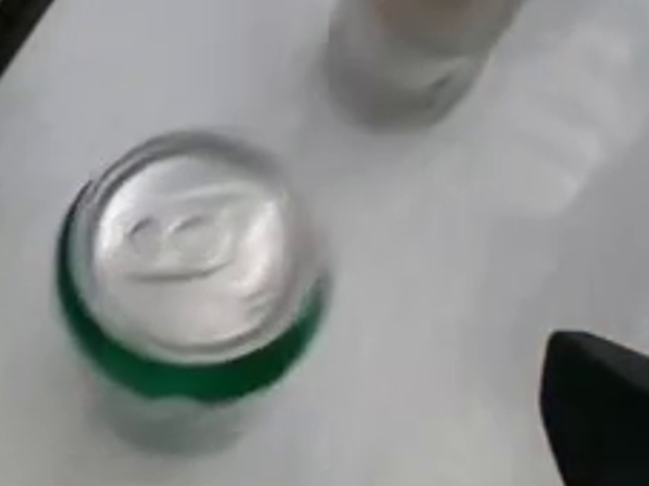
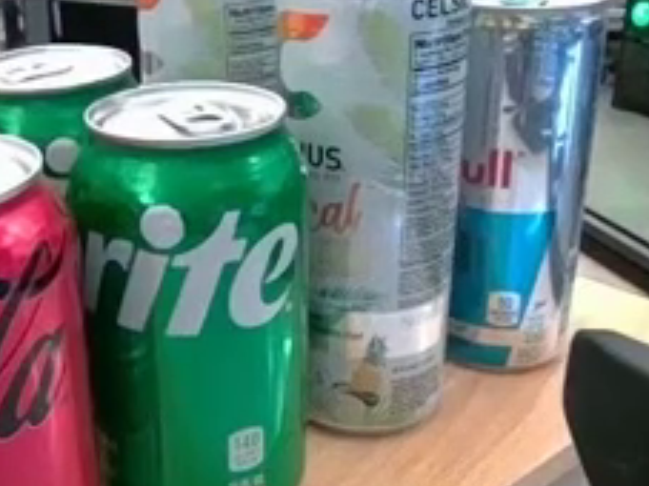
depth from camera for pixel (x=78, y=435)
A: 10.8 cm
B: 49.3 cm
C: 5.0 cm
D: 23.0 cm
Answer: D: 23.0 cm
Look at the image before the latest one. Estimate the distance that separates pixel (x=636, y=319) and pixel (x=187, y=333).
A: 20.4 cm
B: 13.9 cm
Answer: A: 20.4 cm
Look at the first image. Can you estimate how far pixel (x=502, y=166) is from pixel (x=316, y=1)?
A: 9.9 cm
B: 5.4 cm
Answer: A: 9.9 cm
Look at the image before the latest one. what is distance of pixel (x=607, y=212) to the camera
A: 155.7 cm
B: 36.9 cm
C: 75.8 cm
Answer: B: 36.9 cm
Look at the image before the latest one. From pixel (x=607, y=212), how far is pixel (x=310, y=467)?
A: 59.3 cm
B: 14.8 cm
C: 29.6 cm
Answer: B: 14.8 cm
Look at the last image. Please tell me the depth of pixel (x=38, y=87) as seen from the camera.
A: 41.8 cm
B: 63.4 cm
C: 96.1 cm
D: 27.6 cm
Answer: D: 27.6 cm
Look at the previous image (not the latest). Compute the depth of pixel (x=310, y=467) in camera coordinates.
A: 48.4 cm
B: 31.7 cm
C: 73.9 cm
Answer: B: 31.7 cm
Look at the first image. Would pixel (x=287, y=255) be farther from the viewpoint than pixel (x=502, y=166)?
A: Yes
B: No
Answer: B: No
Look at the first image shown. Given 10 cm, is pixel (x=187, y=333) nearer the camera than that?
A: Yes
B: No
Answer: B: No
